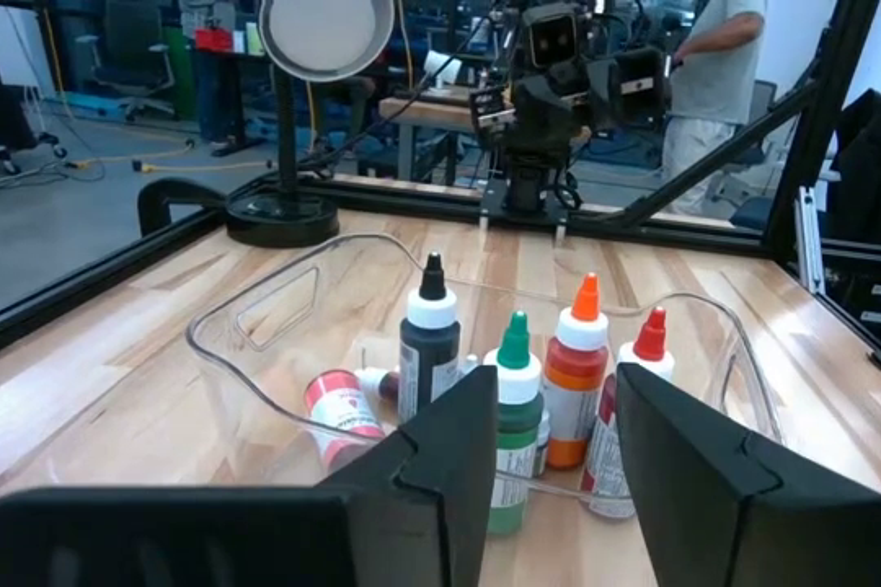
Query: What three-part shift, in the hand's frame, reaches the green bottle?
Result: 7 millimeters left, 74 millimeters down, 119 millimeters forward.
